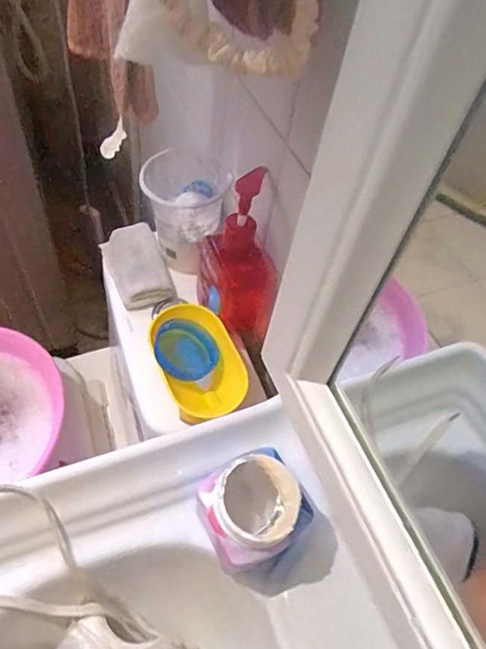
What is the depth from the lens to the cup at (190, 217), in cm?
71.9
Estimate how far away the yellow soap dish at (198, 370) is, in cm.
60.9
